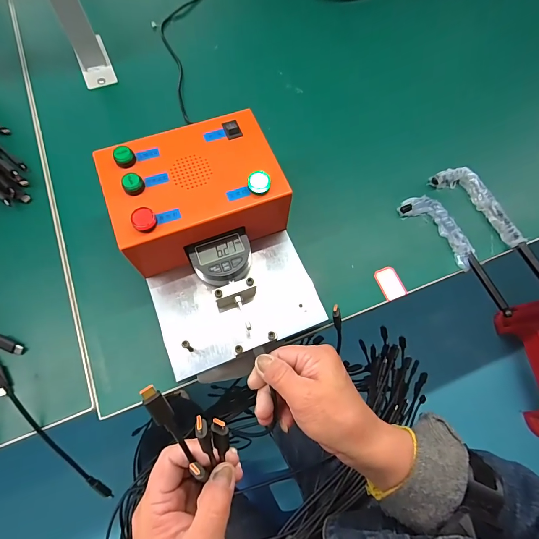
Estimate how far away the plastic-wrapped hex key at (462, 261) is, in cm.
36.6
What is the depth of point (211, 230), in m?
0.266
